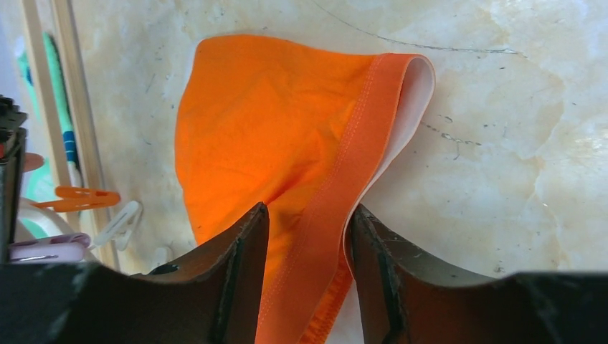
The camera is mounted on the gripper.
Input: If the underwear @ 300,115 rolls and bumps the purple clothespin @ 62,249, does the purple clothespin @ 62,249 get pushed right or left as the camera sees it?
Output: left
Input: If a robot mixed up left and right and fetched what it thought was the left one of the underwear @ 300,115 and the purple clothespin @ 62,249 in this image, which would it bring, the purple clothespin @ 62,249 or the underwear @ 300,115?
Output: the underwear
